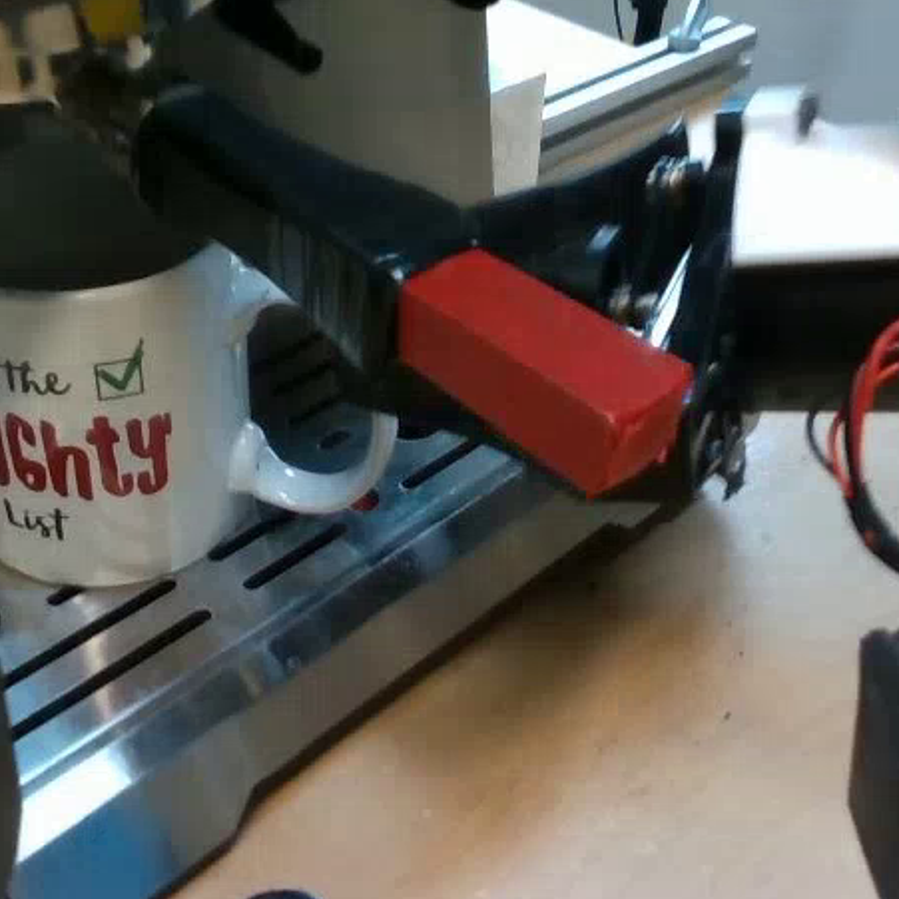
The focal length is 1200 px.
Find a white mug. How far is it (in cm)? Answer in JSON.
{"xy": [82, 331], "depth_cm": 27.7}
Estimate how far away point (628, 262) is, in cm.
27.0
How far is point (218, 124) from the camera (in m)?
0.23
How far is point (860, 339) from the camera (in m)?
0.25
